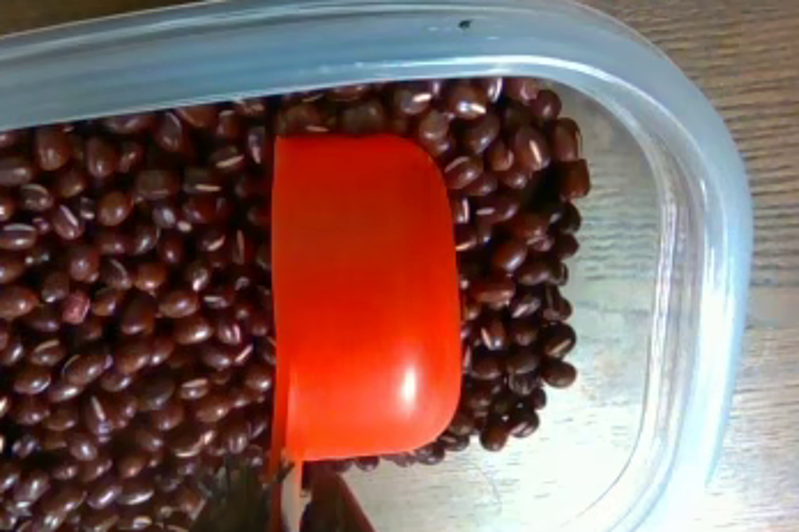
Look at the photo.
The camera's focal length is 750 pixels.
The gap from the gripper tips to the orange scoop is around four centimetres.
